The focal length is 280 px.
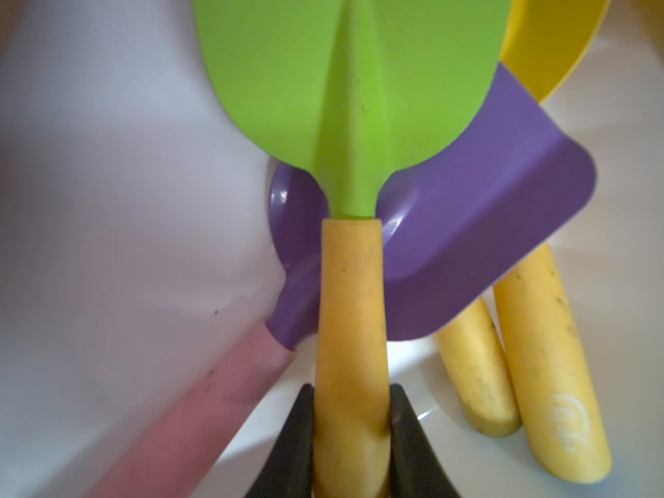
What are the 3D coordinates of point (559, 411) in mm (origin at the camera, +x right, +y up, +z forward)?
(75, -50, 88)

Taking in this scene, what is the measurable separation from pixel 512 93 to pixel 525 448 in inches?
4.77

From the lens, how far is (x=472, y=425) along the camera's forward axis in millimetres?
112

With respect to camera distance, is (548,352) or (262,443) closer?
(548,352)

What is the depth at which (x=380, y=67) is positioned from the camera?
0.07 metres

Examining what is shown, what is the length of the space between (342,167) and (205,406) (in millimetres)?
81

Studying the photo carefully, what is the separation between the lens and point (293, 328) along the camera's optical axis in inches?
3.56

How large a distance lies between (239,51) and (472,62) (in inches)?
2.37

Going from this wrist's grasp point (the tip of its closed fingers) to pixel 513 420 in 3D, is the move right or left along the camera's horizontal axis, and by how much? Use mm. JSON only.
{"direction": "right", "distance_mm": 64}

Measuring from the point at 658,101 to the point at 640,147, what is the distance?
0.043 feet

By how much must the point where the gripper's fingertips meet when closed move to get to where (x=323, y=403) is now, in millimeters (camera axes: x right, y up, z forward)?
(-8, 10, -20)

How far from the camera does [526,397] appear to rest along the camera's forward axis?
94 mm

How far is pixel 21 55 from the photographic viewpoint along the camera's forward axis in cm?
6.6

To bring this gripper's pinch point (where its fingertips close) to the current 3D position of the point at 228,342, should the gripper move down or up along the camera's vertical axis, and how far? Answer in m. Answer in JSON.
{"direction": "up", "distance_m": 0.019}

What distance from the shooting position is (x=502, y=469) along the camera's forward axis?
4.10 inches

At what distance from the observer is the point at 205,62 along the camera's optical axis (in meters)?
0.07

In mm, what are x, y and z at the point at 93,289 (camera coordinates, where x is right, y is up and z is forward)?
(-67, -11, 82)

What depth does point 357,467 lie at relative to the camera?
7.1cm

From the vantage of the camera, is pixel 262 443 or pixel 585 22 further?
pixel 262 443

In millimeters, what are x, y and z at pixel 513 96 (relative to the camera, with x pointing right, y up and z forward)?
(52, 41, 76)

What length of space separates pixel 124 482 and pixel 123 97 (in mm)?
103

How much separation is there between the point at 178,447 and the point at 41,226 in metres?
0.07

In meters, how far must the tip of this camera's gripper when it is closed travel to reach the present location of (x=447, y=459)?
0.05

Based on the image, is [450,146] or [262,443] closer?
[450,146]

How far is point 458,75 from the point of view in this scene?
72mm
